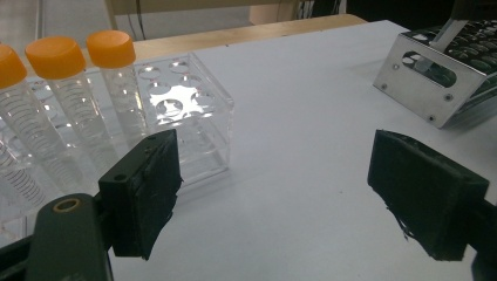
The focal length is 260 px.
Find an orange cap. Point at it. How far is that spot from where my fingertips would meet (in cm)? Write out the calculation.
Where the fingertips would meet: pixel (270, 145), depth ≈ 11.2 cm
Orange cap: pixel (54, 54), depth ≈ 11.0 cm
Forward = object depth − fingertip depth = 11.0 − 11.2 = -0.2 cm
Right of the fingertips ≈ -9.4 cm
Down from the fingertips ≈ -3.9 cm
Total distance = √(forward² + right² + down²) = √((-0.2)² + (-9.4)² + (-3.9)²) = 10.2 cm
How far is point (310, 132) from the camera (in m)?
0.273
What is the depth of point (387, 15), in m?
1.166
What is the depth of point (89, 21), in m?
1.971
